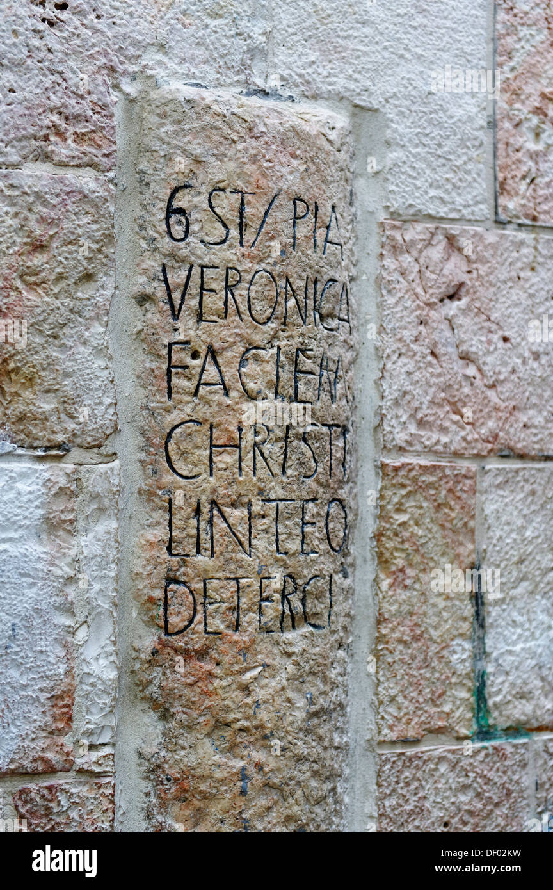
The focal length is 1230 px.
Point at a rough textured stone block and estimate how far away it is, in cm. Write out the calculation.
Location: (228, 501)
Edge pixels: (244, 100), (249, 827)
Size in the image = √((249 - 244)² + (827 - 100)²) = 727 px
Physical size ≈ 75.1 cm
Depth = focal length · physical size / size in the image = 1230 · 75.1 / 727 = 127.1 cm
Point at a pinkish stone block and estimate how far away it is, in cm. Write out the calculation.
Location: (422, 609)
Edge pixels: (422, 735), (425, 465)
Size in the image = √((425 - 422)² + (735 - 465)²) = 270 px
Physical size ≈ 30.1 cm
Depth = focal length · physical size / size in the image = 1230 · 30.1 / 270 = 137.1 cm
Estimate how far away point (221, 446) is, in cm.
126.8
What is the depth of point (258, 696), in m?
1.269
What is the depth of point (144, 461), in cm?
126.3
